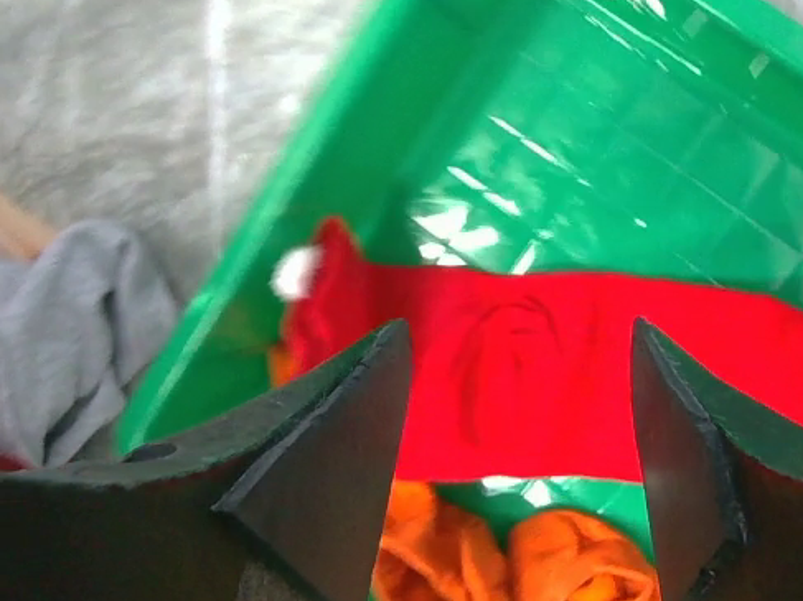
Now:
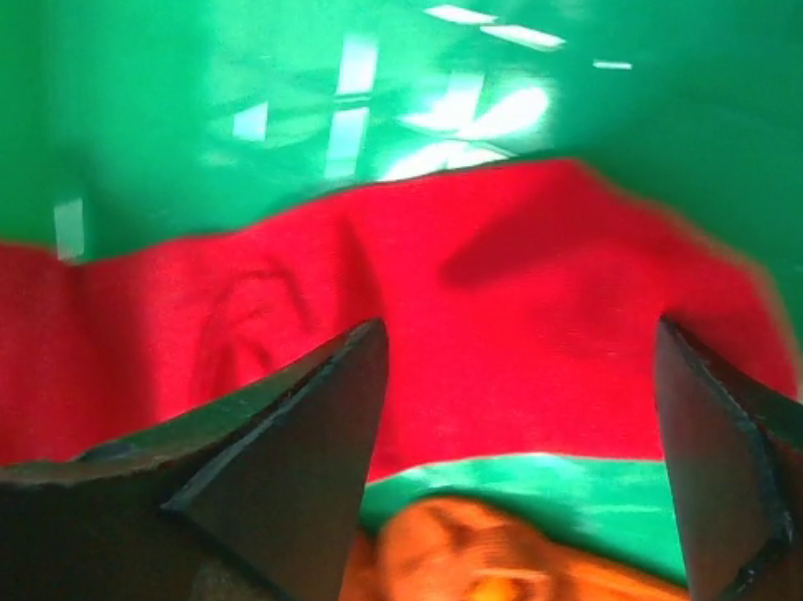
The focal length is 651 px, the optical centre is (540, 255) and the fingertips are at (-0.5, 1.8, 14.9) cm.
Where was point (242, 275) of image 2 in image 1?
[509, 304]
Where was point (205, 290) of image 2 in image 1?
[475, 307]
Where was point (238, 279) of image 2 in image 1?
[504, 306]
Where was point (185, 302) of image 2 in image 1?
[457, 310]
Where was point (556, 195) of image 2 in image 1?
[753, 317]
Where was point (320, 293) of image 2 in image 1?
[572, 332]
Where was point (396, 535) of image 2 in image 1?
[530, 532]
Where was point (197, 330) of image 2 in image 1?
[463, 331]
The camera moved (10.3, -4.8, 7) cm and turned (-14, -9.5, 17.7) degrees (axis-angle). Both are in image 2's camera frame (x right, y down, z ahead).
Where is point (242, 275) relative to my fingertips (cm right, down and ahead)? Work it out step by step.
In image 1: (509, 304)
Lens distortion: small
Corrected for the turn = (509, 304) rotated by (14, 9.5, -17.7) degrees = (608, 136)
Disparity in x = 608 - 242 = 366 px
Pixels from centre = 608 - 540 = 68 px
Depth = (focal length · move right - pixels from centre · move ahead) / disparity = (651 · 10.3 - 68 · 7) / 366 = (6705.3 - 476) / 366 = 6229.3 / 366 = 17.0 cm
Right of the camera = (x - centre x) · depth / focal length = (242 - 540) · 17.0 / 651 = -7.8 cm
Down from the camera = (y - centre y) · depth / focal length = (275 - 255) · 17.0 / 651 = 0.5 cm
Offset = (right, down, depth) - fingertips = (-7.8, 0.5, 17.0) - (-0.5, 1.8, 14.9) = (-7.3, -1.3, 2.1) cm
Would closing now pinch that exact spot? no
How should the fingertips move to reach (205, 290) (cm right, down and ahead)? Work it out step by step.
In image 1: (475, 307)
Lens distortion: small
Corrected for the turn = (475, 307) rotated by (14, 9.5, -17.7) degrees = (576, 150)
Disparity in x = 576 - 205 = 371 px
Pixels from centre = 576 - 540 = 36 px
Depth = (focal length · move right - pixels from centre · move ahead) / disparity = (651 · 10.3 - 36 · 7) / 371 = (6705.3 - 252) / 371 = 6453.3 / 371 = 17.4 cm
Right of the camera = (x - centre x) · depth / focal length = (205 - 540) · 17.4 / 651 = -9.0 cm
Down from the camera = (y - centre y) · depth / focal length = (290 - 255) · 17.4 / 651 = 0.9 cm
Offset = (right, down, depth) - fingertips = (-9.0, 0.9, 17.4) - (-0.5, 1.8, 14.9) = (-8.5, -0.9, 2.5) cm
Would closing now pinch that exact spot? no
